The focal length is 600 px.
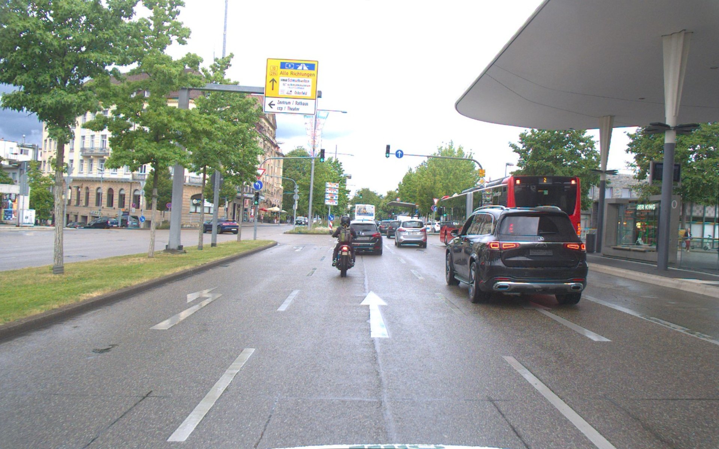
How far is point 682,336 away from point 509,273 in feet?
9.21

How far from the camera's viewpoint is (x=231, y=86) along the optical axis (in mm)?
24609

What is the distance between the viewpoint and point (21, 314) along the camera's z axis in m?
8.33

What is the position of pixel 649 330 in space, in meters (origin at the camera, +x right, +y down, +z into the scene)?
(4.21, 1.54, 8.94)

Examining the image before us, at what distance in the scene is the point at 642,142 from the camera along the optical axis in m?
48.9

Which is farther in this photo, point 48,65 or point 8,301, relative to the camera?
point 48,65

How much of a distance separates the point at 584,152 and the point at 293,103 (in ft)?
133

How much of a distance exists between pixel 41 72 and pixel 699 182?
44.5m

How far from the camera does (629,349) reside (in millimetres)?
7570

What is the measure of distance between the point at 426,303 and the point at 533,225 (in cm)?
241

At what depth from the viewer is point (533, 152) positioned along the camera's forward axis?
2142 inches

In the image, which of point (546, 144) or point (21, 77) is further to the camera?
point (546, 144)

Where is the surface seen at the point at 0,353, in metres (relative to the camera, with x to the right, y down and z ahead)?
(-4.05, 1.41, 6.70)

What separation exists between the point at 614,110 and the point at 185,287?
82.2ft

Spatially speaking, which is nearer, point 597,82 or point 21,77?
point 21,77

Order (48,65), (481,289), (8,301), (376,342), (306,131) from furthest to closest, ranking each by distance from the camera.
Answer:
(306,131) > (48,65) > (481,289) > (8,301) > (376,342)

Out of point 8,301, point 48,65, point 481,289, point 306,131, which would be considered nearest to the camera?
point 8,301

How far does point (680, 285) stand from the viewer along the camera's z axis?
14802mm

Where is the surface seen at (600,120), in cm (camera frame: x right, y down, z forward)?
(1260, -513, 3244)

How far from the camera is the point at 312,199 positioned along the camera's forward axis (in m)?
62.4

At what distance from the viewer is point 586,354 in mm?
7265

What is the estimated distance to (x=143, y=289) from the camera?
470 inches

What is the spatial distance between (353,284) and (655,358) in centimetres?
805
